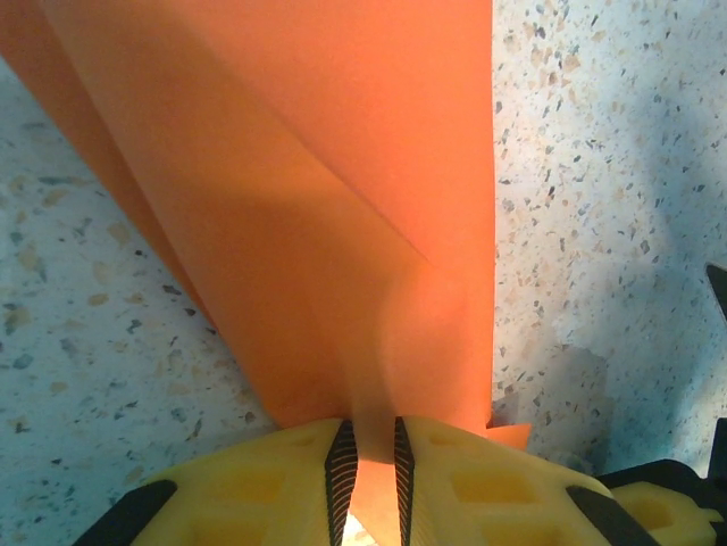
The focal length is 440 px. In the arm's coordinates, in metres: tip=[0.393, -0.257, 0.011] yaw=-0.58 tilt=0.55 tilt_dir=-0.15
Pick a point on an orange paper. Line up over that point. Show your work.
Orange paper: pixel (297, 148)
Where the gripper would land: (368, 433)
Offset right in the picture ≈ -0.013 m
Offset up in the picture ≈ 0.057 m
Picture right, in the arm's axes = (cos(yaw), sin(yaw)) = (cos(-0.58), sin(-0.58)) = (0.836, -0.548)
Picture up, in the arm's axes = (-sin(yaw), cos(yaw)) = (0.548, 0.836)
Move = offset right · picture right + offset up · picture up = -0.013 · (0.836, -0.548) + 0.057 · (0.548, 0.836) = (0.020, 0.055) m
Target = tip + move = (0.393, -0.257) + (0.020, 0.055) = (0.413, -0.202) m
Length of the move = √(0.020² + 0.055²) = 0.059 m
Lined up before moving (within 0.02 m)? 0.059 ≥ 0.02, so no
